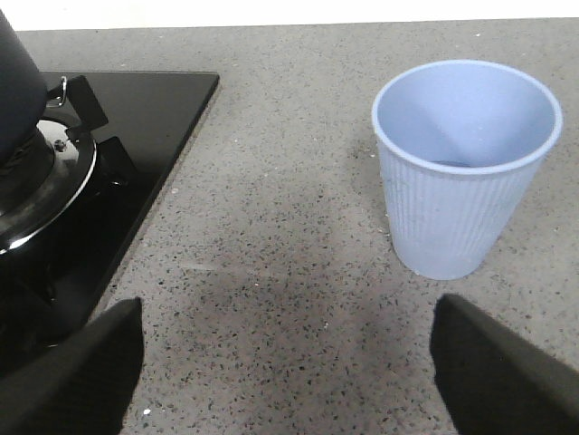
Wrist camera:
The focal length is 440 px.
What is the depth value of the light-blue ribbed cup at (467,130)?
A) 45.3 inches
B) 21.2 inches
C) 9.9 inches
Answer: C) 9.9 inches
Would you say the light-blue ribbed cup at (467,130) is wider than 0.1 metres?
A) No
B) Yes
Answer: A) No
